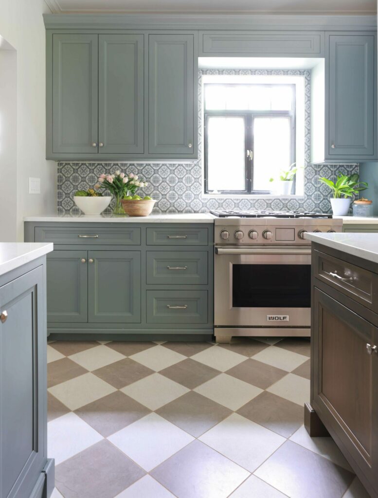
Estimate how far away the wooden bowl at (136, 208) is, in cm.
291.8
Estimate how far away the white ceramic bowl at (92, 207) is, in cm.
299.6
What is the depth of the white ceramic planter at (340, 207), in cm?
325.2
